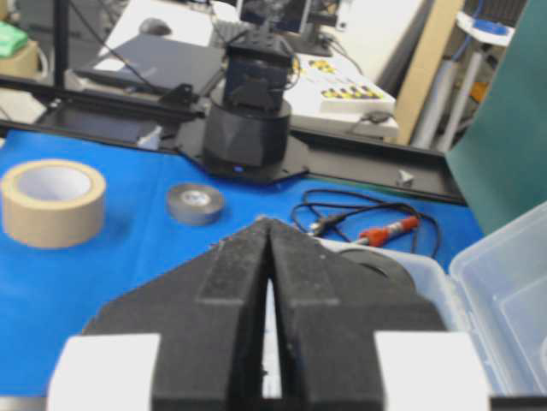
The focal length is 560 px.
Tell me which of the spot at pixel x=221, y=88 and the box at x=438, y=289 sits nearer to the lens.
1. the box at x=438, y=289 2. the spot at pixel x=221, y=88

1.

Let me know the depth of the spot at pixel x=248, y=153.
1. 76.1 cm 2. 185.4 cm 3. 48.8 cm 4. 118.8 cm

1.

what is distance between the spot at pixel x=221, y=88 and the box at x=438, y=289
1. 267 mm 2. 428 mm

2.

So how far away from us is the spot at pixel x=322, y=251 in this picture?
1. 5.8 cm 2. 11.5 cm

2.

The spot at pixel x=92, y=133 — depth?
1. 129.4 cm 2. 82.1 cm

2.

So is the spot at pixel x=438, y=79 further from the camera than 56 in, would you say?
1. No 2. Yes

2.

